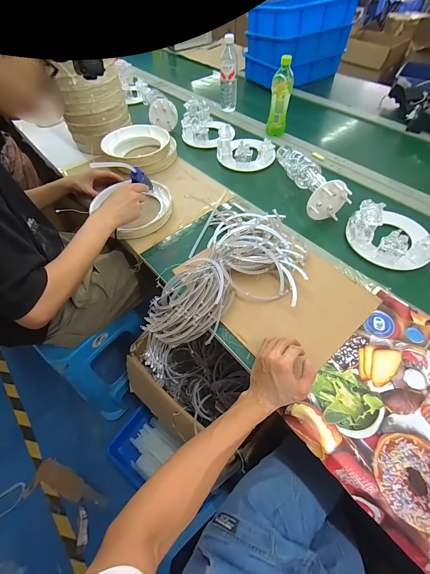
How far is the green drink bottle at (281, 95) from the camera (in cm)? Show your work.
Edges: (286, 54), (274, 137)
Real size ≈ 27.8 cm
Size in the image = sqrt((286 - 274)^2 + (137 - 54)^2) = 84 px
Focal length ≈ 250 px
Depth = focal length * real size / size in the image = 250 * 27.8 / 84 = 82.7 cm
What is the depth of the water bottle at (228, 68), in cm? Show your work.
Edges: (230, 32), (227, 112)
Real size ≈ 30.4 cm
Size in the image = sqrt((230 - 227)^2 + (112 - 32)^2) = 80 px
Depth = focal length * real size / size in the image = 250 * 30.4 / 80 = 95.0 cm
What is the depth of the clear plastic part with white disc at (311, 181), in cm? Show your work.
Edges: (276, 151), (351, 203)
Real size ≈ 25.8 cm
Size in the image = sqrt((351 - 276)^2 + (203 - 151)^2) = 91 px
Depth = focal length * real size / size in the image = 250 * 25.8 / 91 = 70.9 cm
